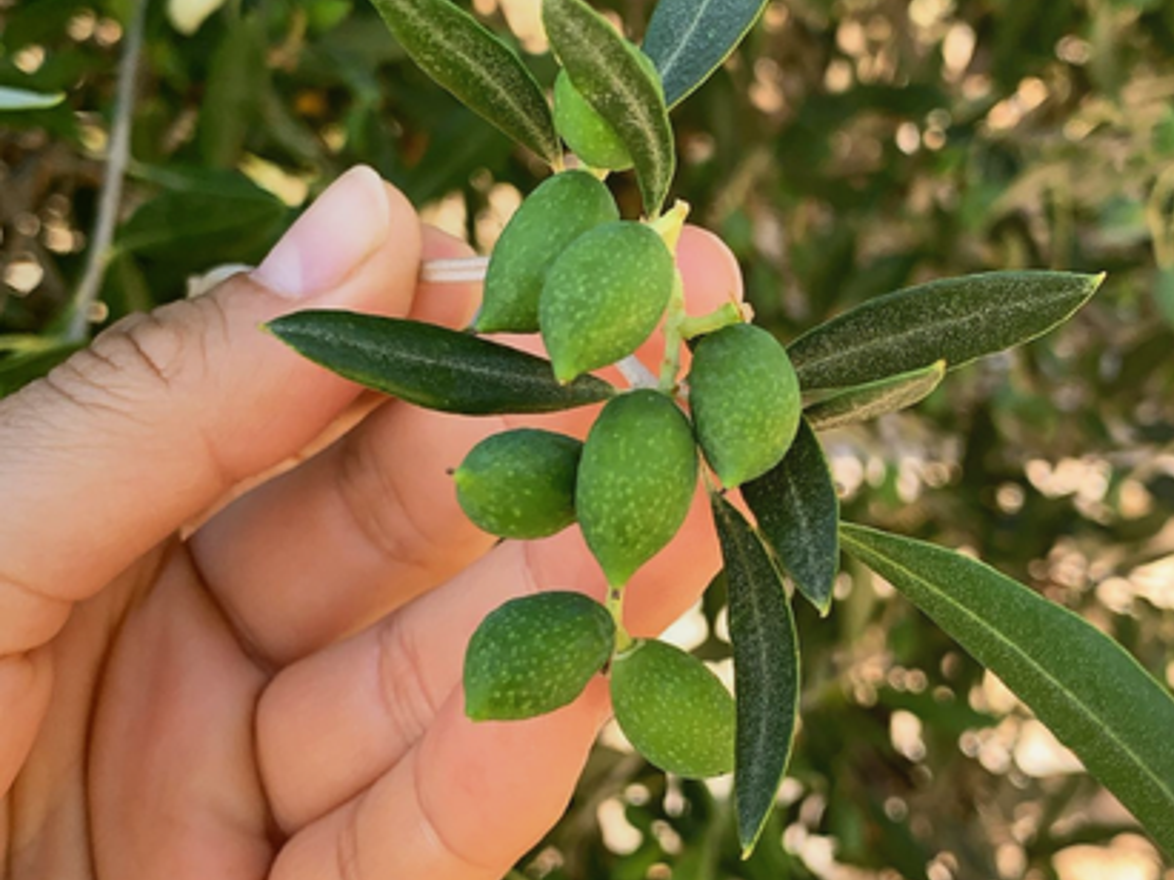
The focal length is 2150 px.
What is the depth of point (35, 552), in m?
0.327
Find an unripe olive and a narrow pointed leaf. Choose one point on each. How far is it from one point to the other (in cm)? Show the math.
Unripe olive: pixel (635, 481), depth ≈ 23.4 cm
Narrow pointed leaf: pixel (758, 670), depth ≈ 25.2 cm
Offset across the image ≈ 2.8 cm
Depth offset = 25.2 - 23.4 = 1.8 cm
Distance = sqrt(offset across the image^2 + depth offset^2) = sqrt(2.8^2 + 1.8^2) = 3.3 cm
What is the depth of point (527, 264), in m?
0.248
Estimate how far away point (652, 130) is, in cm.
24.5
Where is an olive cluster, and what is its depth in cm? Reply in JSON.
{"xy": [618, 452], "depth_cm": 23.5}
